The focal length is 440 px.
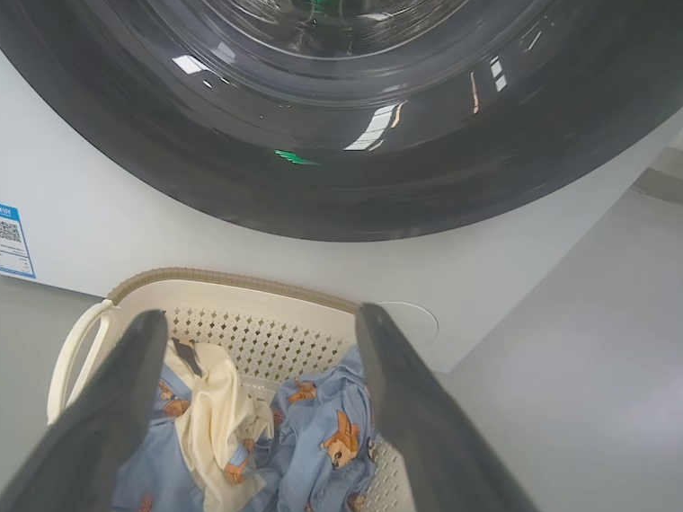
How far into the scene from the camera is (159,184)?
1.106 ft

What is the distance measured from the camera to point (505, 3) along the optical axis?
31.3 centimetres

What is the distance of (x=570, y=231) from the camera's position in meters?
0.432

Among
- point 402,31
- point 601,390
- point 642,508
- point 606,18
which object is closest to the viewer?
point 606,18

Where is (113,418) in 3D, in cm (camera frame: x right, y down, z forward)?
(-3.8, 2.7, 6.8)

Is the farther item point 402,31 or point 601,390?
point 601,390

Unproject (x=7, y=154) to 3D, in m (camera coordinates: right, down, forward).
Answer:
(-0.295, -0.092, 0.354)

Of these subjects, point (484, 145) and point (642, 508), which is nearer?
point (484, 145)

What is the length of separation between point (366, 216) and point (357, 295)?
0.150 meters

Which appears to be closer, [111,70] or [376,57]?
[111,70]

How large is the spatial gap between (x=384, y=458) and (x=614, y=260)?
0.824 metres

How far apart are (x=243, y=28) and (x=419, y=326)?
35.7 cm

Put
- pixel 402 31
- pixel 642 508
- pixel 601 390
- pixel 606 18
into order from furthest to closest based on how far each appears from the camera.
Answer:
pixel 601 390 > pixel 642 508 > pixel 402 31 > pixel 606 18

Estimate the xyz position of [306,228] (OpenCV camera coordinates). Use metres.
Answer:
(-0.029, -0.021, 0.362)

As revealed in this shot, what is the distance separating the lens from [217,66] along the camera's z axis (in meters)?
0.315

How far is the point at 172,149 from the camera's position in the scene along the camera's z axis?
1.044 feet

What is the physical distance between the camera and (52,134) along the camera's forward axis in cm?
34.3

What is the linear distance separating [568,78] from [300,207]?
0.635 feet

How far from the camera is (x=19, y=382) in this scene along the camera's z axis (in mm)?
410

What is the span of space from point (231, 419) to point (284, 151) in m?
0.217

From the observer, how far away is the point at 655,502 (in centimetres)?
59.6

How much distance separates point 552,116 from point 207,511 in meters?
0.386

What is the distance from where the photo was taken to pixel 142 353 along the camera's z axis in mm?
82
